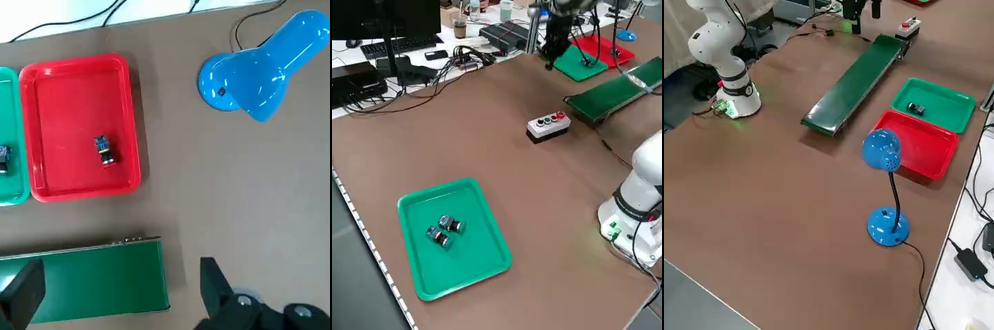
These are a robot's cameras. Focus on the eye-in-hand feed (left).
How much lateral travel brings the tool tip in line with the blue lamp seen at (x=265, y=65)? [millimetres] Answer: 170 millimetres to the right, roughly.
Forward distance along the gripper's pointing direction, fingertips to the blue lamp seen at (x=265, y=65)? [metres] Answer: Around 0.203 metres forward.
